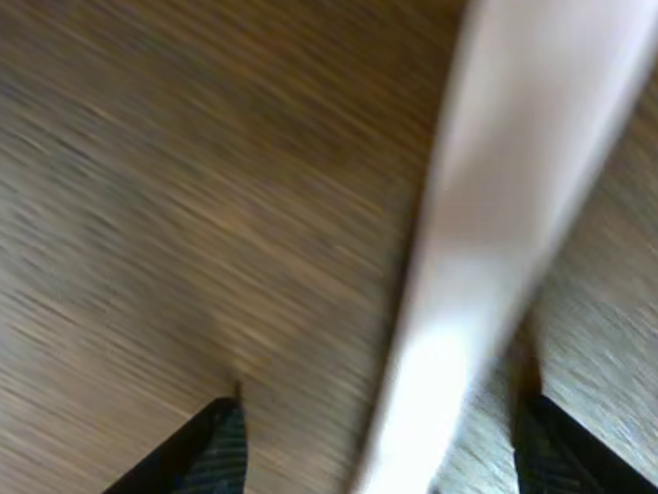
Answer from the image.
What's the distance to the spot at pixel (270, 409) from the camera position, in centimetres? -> 10.2 cm
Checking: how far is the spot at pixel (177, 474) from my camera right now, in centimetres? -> 7.0 cm
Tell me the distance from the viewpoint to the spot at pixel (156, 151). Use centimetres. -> 8.6 cm
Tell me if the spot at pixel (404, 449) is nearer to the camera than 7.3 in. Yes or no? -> yes
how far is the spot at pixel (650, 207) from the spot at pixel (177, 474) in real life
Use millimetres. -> 75 mm
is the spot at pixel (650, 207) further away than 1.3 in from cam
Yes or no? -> yes
